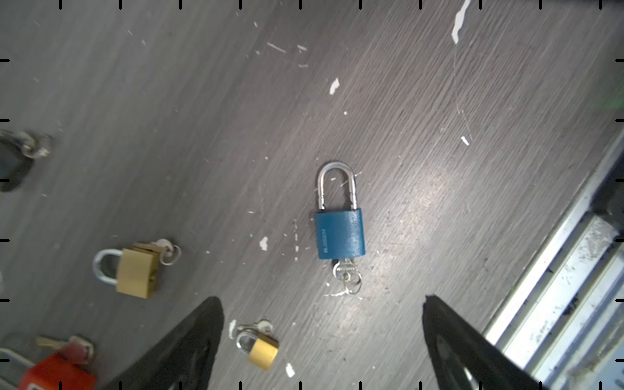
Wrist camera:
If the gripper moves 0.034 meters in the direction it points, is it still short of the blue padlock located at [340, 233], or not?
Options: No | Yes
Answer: Yes
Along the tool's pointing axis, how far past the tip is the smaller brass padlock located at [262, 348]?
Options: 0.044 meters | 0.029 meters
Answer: 0.044 meters
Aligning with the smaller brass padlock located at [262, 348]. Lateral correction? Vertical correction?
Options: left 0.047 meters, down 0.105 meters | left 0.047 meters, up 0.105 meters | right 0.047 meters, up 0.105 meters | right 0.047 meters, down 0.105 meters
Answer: left 0.047 meters, down 0.105 meters
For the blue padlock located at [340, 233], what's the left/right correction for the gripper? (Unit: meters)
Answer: Right 0.018 meters.
